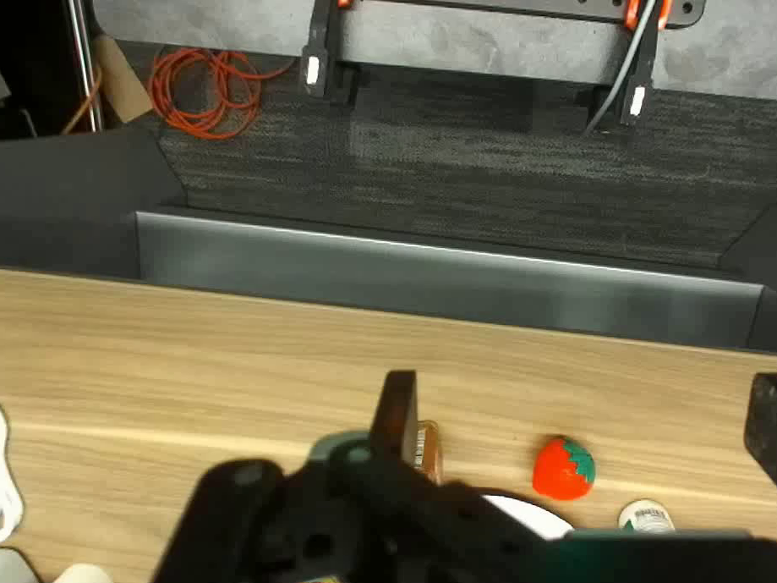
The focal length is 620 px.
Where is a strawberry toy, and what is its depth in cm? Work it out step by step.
Location: (564, 472)
Opposite edges: (536, 461), (594, 478)
Span in pixels = √((594 - 536)² + (478 - 461)²) = 60 px
Real span ≈ 4.6 cm
Distance = focal length · real span / span in pixels = 620 · 4.6 / 60 = 47.5 cm
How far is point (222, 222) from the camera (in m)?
1.319
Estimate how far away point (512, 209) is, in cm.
151.6
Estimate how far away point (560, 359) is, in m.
0.472
